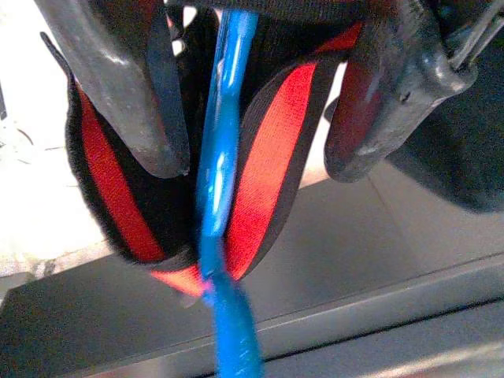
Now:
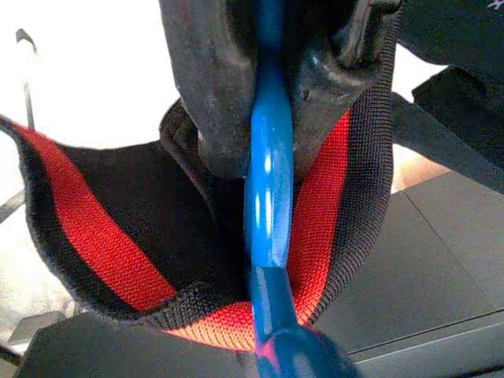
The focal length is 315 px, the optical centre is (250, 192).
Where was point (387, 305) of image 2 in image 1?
[337, 269]
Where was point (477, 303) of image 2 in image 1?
[409, 267]
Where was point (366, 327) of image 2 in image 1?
[318, 287]
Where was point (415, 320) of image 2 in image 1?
[358, 281]
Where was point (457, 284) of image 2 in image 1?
[396, 251]
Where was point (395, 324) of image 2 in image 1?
[342, 285]
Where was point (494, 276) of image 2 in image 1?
[425, 245]
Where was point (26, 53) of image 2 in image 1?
out of view
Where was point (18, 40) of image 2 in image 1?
out of view
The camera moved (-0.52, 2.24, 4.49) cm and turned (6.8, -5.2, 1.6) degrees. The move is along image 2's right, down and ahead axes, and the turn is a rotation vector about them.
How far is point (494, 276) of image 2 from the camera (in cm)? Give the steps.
In image 1: (425, 245)
Lens distortion: small
Corrected for the turn = (425, 245) rotated by (-6.8, 5.2, -1.6) degrees = (472, 283)
Disparity in x = 472 - 494 = -22 px
Pixels from centre = 472 - 250 = 222 px
Depth = (focal length · move right - pixels from centre · move ahead) / disparity = (315 · (-0.52) - 222 · 4.49) / (-22) = (-163.8 - 996.78) / (-22) = -1160.58 / (-22) = 52.8 cm
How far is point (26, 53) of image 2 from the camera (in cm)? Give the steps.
In image 1: out of view, so can't triangulate
Depth ≈ 72.5 cm
